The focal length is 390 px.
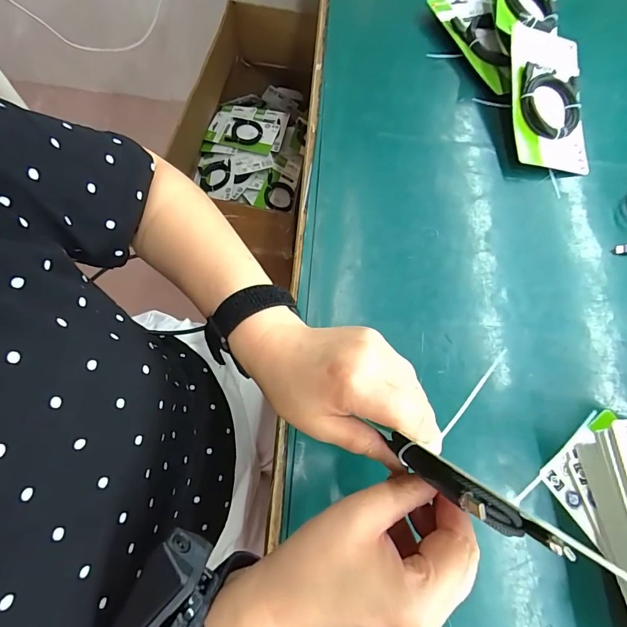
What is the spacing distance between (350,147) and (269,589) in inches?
17.09

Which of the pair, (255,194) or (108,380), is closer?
(108,380)

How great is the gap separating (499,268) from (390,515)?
0.303 m

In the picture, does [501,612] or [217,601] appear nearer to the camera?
[217,601]

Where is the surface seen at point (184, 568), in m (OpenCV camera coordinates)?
(-0.069, 0.135, 0.205)

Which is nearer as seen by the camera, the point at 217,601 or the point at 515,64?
the point at 217,601

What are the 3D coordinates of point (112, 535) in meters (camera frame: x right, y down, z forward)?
(-0.118, 0.131, 0.227)

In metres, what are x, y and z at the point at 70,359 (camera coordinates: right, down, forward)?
(-0.133, 0.025, 0.210)

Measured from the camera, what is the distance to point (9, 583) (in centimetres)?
17.5

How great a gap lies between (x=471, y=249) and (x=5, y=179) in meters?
0.396

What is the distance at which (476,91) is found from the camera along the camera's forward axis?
48.9 centimetres

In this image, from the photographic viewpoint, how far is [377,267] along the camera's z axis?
0.402 m

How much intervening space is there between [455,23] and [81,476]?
664 mm

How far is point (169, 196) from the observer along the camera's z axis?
29.8 centimetres

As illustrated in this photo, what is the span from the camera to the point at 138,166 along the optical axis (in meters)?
0.289

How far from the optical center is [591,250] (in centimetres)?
42.7

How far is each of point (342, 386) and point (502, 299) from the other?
26.5 cm

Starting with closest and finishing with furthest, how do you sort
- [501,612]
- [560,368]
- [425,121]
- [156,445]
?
1. [156,445]
2. [501,612]
3. [560,368]
4. [425,121]

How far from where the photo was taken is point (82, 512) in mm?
210

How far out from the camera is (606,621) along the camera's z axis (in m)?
0.308

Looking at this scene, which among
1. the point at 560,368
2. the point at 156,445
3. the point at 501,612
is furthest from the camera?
the point at 560,368

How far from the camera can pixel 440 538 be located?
196 millimetres

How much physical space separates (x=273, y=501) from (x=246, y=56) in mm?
1190
